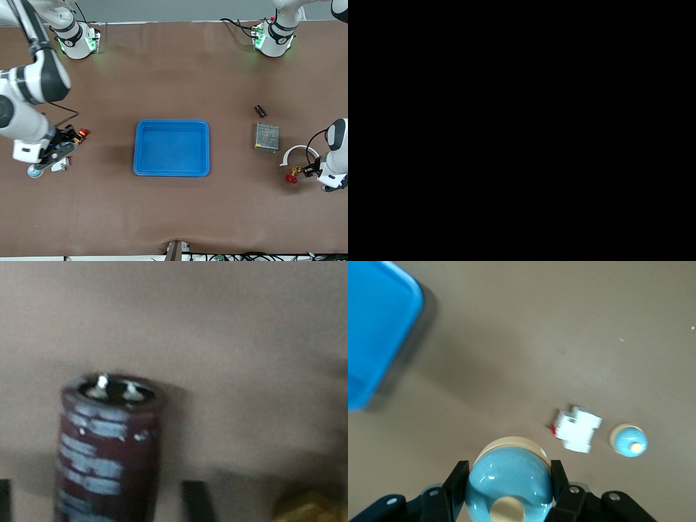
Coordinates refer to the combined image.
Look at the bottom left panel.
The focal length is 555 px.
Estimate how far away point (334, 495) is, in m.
0.167
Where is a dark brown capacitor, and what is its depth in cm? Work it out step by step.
Position in the image: (109, 462)
Edges: (56, 465), (158, 473)
Size in pixels = sqrt((158 - 56)^2 + (473 - 465)^2) = 102 px
Physical size ≈ 2.8 cm
Distance = focal length * physical size / size in pixels = 555 * 2.8 / 102 = 15.2 cm
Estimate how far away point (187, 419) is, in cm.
16.9
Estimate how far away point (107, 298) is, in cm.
16.4
